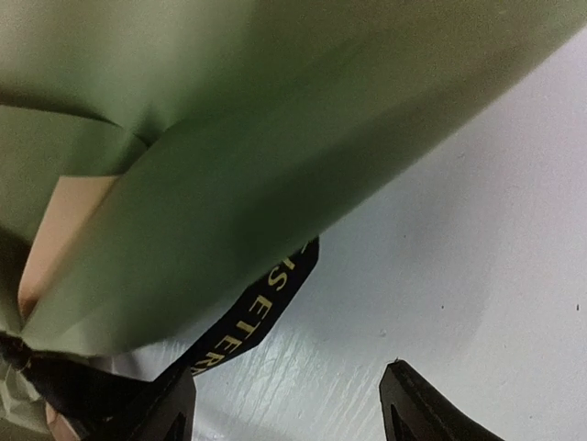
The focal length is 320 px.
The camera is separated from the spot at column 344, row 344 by 12.1 cm.
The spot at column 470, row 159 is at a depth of 10.8 cm.
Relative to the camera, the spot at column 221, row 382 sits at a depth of 12.9 cm.
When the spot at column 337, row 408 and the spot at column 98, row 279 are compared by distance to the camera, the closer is the spot at column 98, row 279.
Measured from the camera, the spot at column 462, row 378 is 11.8 cm away.
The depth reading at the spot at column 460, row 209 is 11.1 cm.
